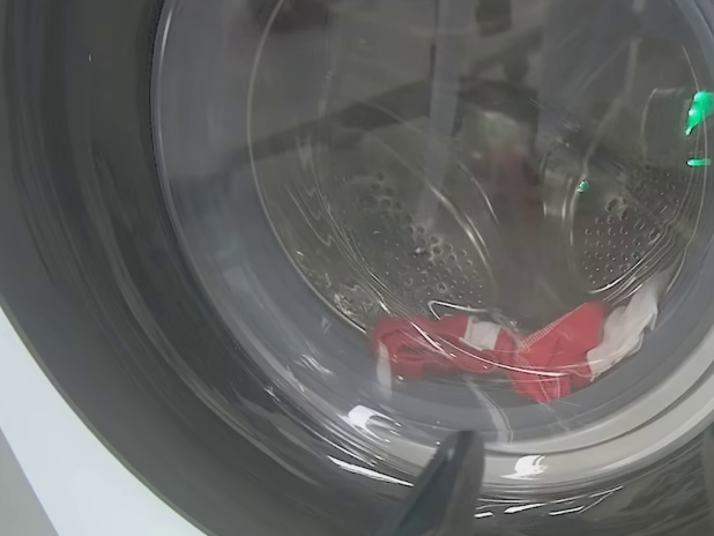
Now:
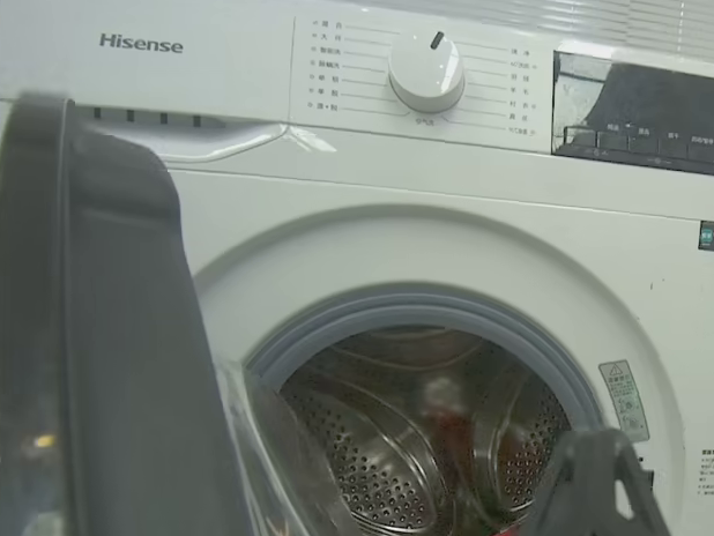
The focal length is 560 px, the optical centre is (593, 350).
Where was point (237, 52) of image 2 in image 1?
out of view
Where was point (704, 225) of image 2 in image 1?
out of view
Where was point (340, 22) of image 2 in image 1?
out of view
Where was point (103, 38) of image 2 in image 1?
out of view
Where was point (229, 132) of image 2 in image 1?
out of view
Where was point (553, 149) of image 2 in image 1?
out of view
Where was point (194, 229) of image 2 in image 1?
out of view
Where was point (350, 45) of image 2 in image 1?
out of view
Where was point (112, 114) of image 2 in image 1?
out of view
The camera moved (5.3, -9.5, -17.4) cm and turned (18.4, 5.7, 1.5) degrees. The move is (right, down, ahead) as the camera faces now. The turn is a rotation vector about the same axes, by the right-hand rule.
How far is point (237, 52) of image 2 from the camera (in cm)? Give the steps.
Same point in image 1: out of view, so can't triangulate
Depth by eye: about 38.0 cm
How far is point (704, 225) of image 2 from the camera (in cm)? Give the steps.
Same point in image 1: out of view, so can't triangulate
Depth by eye: about 47.0 cm
